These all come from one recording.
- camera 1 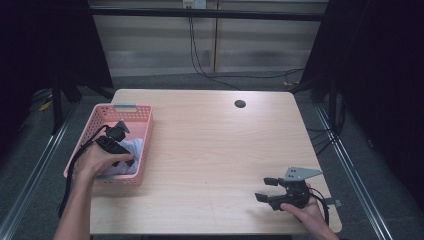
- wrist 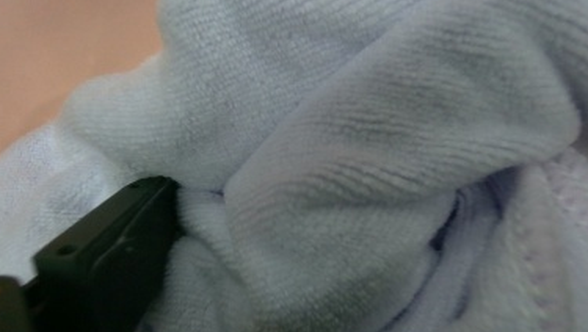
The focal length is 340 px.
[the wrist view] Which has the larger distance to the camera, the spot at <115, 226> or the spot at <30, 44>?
spot at <30, 44>
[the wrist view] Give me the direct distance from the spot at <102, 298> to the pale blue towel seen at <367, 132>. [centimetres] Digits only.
5.8
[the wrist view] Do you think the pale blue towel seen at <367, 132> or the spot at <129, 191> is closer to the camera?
pale blue towel seen at <367, 132>
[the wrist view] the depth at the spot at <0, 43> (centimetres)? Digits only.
13.0
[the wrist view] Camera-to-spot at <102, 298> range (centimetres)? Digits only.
6.4
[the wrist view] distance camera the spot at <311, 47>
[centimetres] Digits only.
6.6
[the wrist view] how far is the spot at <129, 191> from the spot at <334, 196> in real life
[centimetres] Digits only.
5.0
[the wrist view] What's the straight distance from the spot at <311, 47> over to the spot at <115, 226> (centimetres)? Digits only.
5.3
